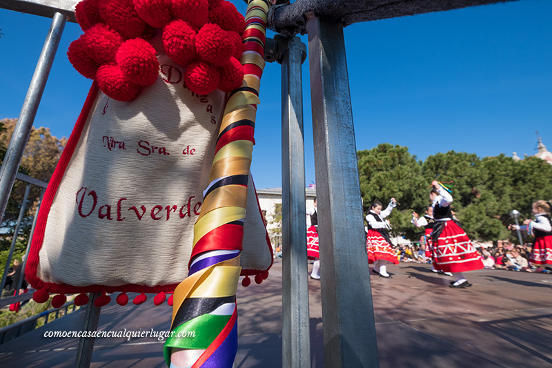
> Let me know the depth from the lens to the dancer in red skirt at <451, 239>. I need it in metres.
Somewhere near 4.011 m.
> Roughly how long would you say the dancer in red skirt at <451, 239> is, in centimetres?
Best guess, 153.0 cm.
